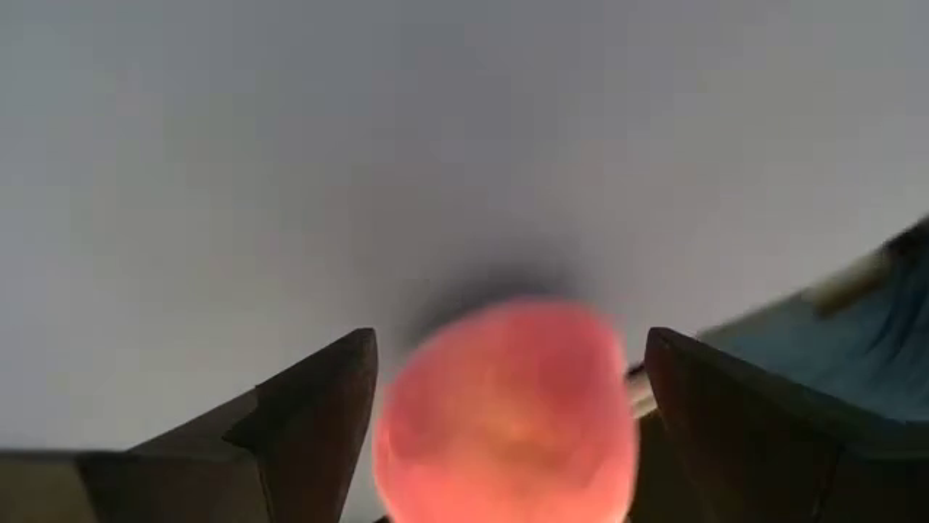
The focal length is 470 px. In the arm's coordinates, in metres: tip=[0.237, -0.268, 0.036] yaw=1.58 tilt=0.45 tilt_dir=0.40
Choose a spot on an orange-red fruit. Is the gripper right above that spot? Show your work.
Orange-red fruit: pixel (508, 440)
Going straight down, the gripper lands at: (481, 249)
Offset right in the picture ~ -0.001 m
Offset up in the picture ~ -0.023 m
Picture right, in the arm's axes = (cos(yaw), sin(yaw)) = (cos(1.58), sin(1.58)) = (-0.009, 1.000)
Picture up, in the arm's axes = (-sin(yaw), cos(yaw)) = (-1.000, -0.009)
Move = offset right * picture right + offset up * picture up = -0.001 * (-0.009, 1.000) + (-0.023) * (-1.000, -0.009) = (0.023, -0.001) m
New position = tip + move = (0.237, -0.268) + (0.023, -0.001) = (0.260, -0.269) m
Length of the move = sqrt(0.023**2 + (-0.001)**2) = 0.023 m
Lined up (within 0.02 m)? 0.023 >= 0.02, so no
